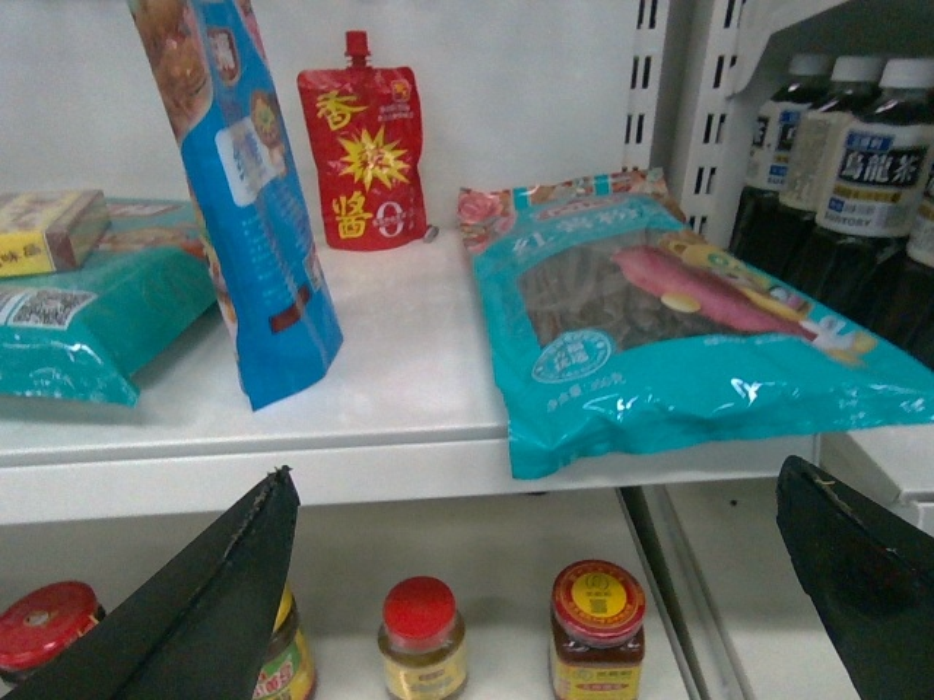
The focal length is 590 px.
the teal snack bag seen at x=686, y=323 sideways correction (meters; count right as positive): 0.097
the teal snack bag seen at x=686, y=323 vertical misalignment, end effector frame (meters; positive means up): -0.063
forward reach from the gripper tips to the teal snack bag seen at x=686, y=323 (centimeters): 19.1
